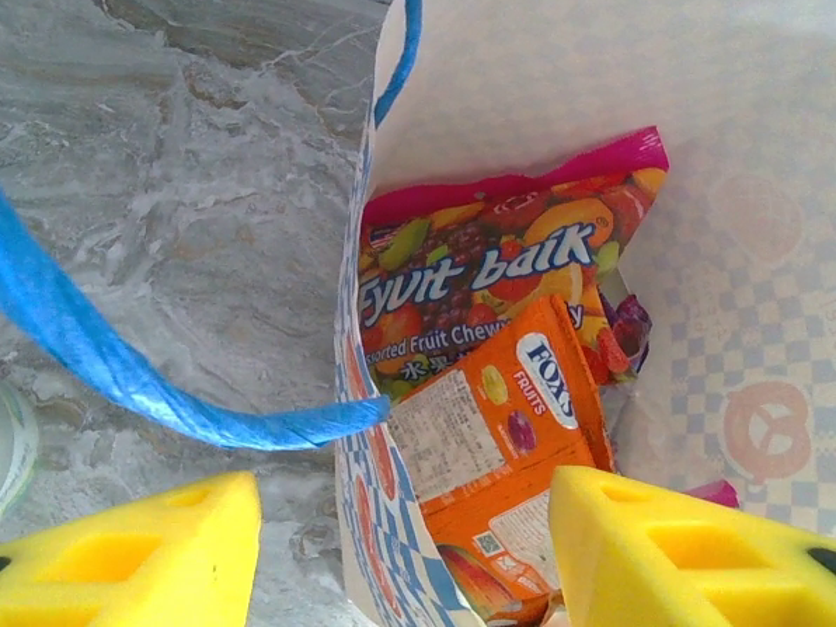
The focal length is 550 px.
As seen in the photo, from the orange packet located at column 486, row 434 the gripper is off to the left.
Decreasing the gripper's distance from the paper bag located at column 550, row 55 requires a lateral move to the right.
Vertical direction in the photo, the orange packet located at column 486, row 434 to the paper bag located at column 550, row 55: up.
